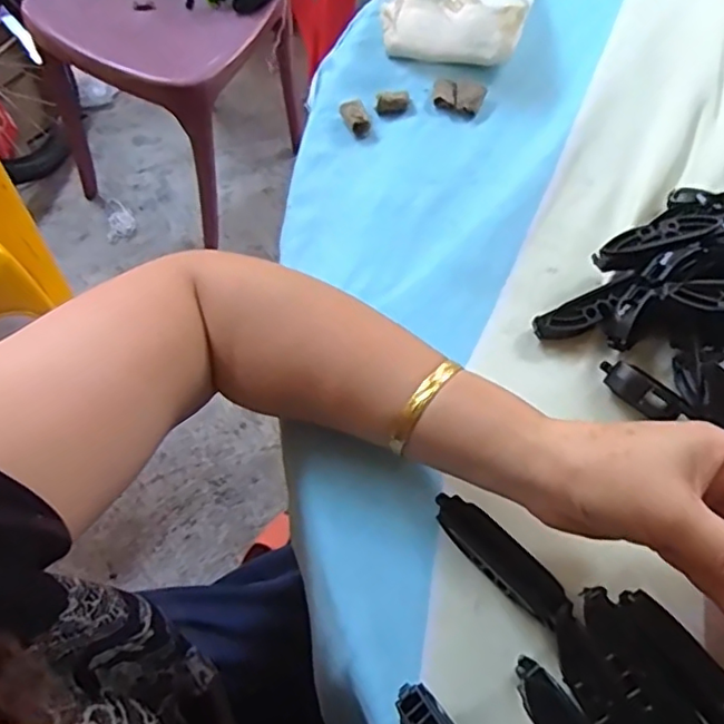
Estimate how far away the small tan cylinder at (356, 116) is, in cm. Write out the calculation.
Edges: (346, 101), (364, 136)
True size ≈ 2.8 cm
Size in the image = √((364 − 346)² + (136 − 101)²) = 39 px
Focal length ≈ 660 px
Distance = focal length × true size ÷ size in the image = 660 × 2.8 ÷ 39 = 47.4 cm
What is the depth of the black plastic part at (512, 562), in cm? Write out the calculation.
Edges: (436, 497), (559, 612)
True size ≈ 8.3 cm
Size in the image = √((559 − 436)² + (612 − 497)²) = 168 px
Distance = focal length × true size ÷ size in the image = 660 × 8.3 ÷ 168 = 32.6 cm
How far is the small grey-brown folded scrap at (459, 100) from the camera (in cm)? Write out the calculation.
Edges: (432, 94), (486, 94)
True size ≈ 3.9 cm
Size in the image = 486 − 432 = 54 px
Distance = focal length × true size ÷ size in the image = 660 × 3.9 ÷ 54 = 47.7 cm
